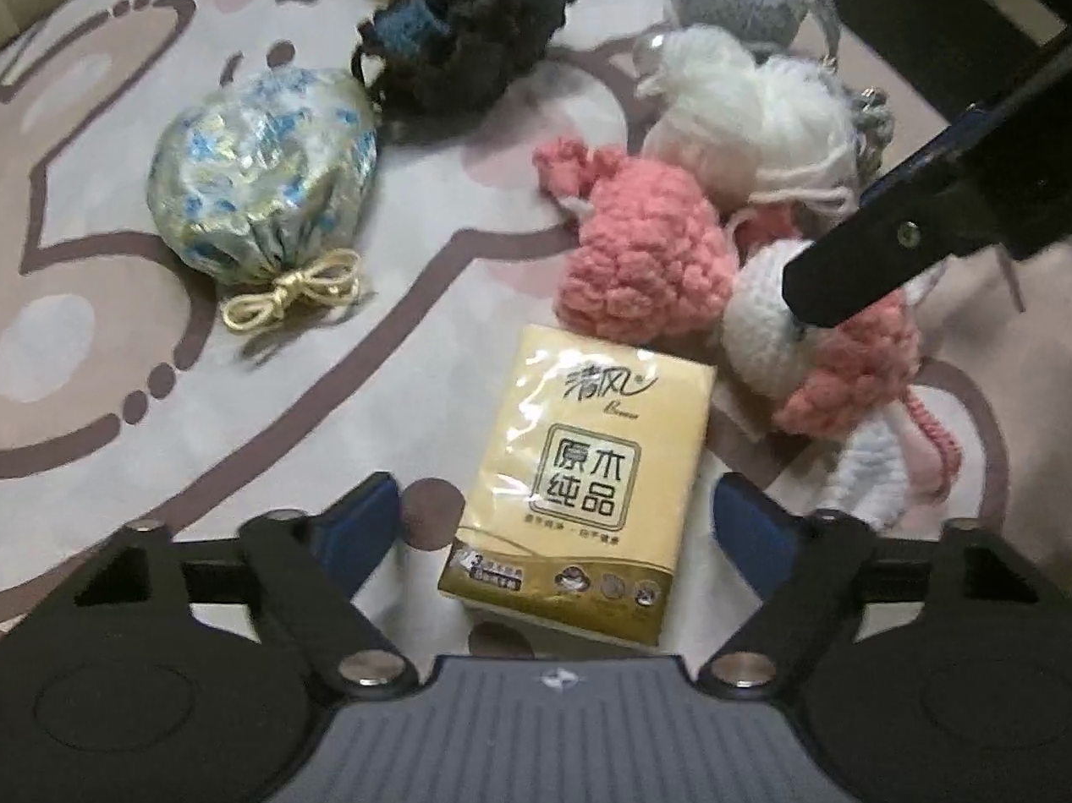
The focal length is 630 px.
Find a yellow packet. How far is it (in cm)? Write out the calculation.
Pixel: (575, 508)
Opposite edges: (484, 457), (685, 509)
Size in the image = √((685 − 484)² + (509 − 457)²) = 208 px
Physical size ≈ 5.0 cm
Distance = focal length × physical size / size in the image = 630 × 5.0 / 208 = 15.1 cm
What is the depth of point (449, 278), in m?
0.20
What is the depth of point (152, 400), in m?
0.18
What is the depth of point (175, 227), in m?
0.18
